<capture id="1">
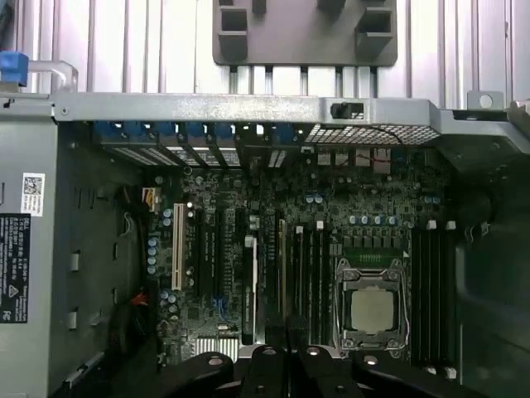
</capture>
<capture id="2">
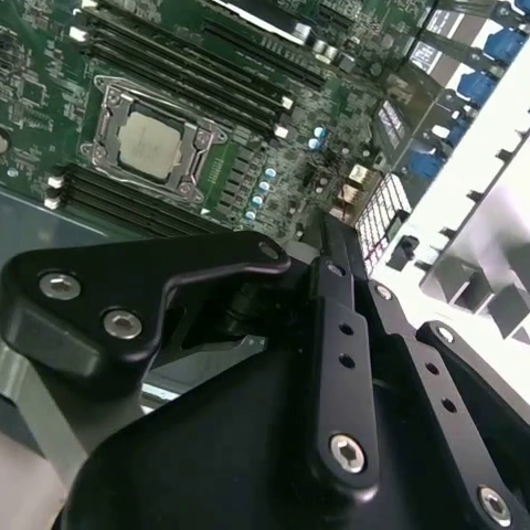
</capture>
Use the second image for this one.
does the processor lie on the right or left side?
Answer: left
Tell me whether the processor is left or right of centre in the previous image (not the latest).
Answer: right
